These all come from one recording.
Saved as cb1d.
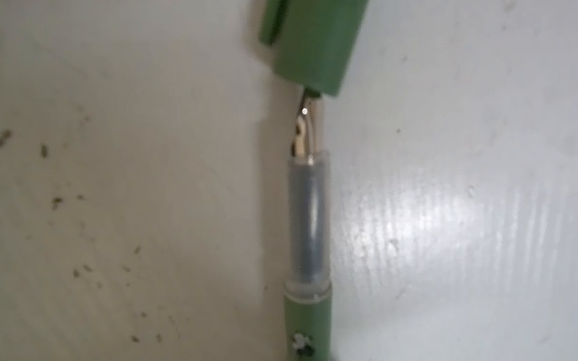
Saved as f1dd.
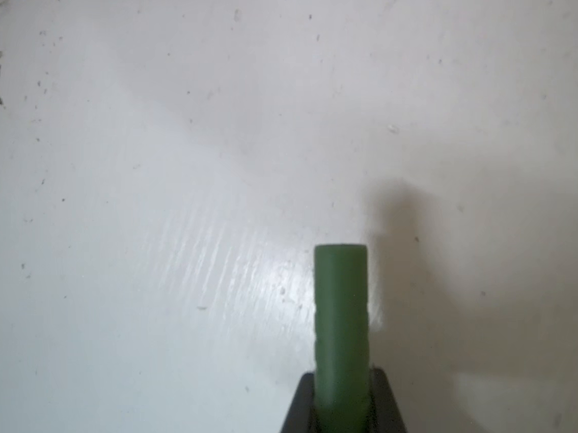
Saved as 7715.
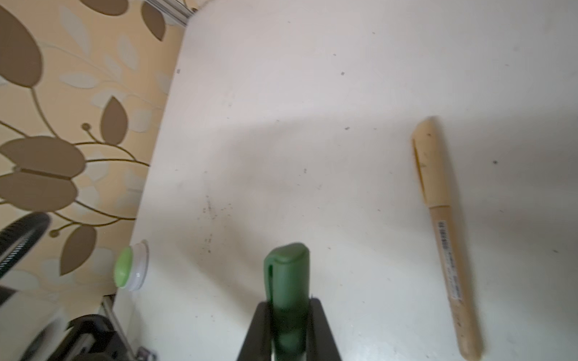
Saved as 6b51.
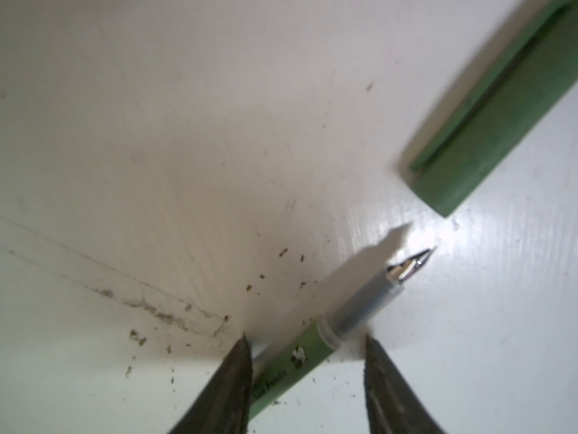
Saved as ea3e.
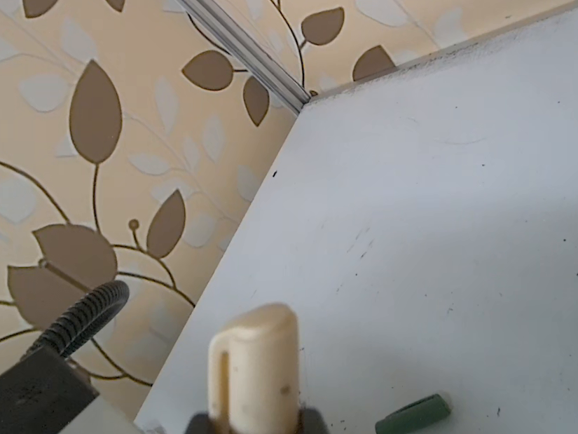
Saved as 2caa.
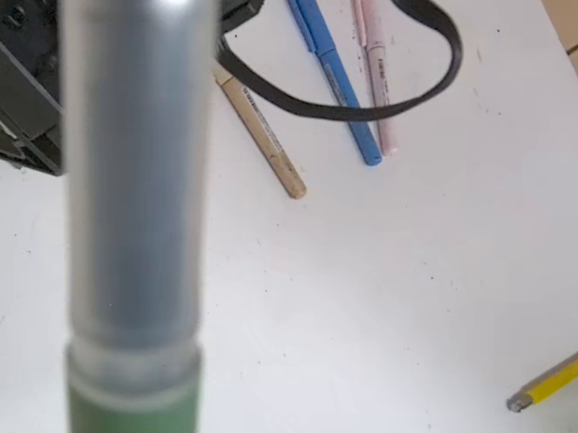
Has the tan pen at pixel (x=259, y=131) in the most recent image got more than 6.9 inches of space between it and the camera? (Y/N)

Y.

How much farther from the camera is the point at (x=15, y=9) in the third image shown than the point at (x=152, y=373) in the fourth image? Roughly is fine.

14 inches.

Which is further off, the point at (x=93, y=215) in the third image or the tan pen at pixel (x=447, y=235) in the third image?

The point at (x=93, y=215) in the third image.

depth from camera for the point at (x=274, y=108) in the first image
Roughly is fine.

3 inches.

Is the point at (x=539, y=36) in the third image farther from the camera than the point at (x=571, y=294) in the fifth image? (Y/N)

N.

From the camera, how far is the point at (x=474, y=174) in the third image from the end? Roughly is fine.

2 inches.

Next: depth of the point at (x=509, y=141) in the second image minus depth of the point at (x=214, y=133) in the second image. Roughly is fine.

-2 inches.

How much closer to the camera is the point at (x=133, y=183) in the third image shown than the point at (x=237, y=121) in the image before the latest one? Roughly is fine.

9 inches.

